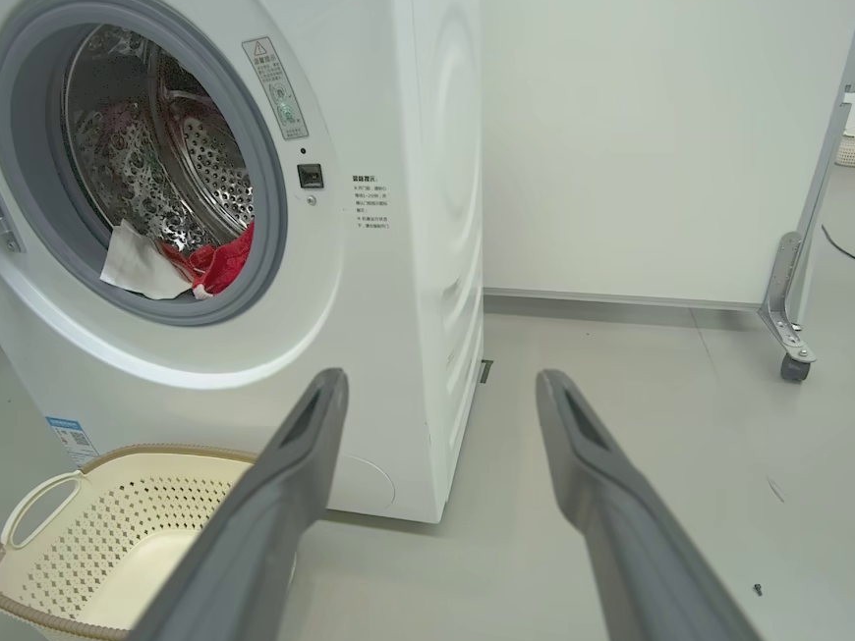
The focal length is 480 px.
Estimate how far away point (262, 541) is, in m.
0.073
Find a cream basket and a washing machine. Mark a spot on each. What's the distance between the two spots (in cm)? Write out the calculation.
Cream basket: pixel (108, 546), depth ≈ 58.4 cm
Washing machine: pixel (403, 282), depth ≈ 43.2 cm
Offset in the image plane ≈ 47.4 cm
Depth offset = 58.4 − 43.2 = 15.2 cm
Straight-line distance = √(offset in the image plane² + depth offset²) = √(47.4² + 15.2²) = 49.8 cm
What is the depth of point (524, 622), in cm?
49.2
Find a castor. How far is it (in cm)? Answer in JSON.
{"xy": [791, 363], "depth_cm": 78.3}
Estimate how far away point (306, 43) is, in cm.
35.4
